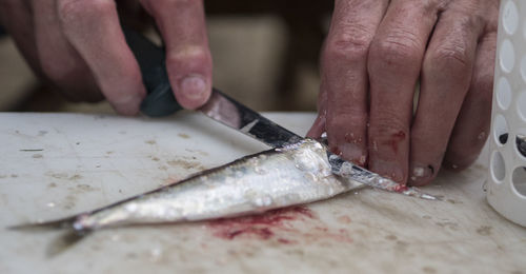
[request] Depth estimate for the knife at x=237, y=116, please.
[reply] 38.8 centimetres
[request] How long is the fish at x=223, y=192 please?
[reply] 14.4 centimetres
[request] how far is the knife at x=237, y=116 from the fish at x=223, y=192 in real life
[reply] 9.0 centimetres
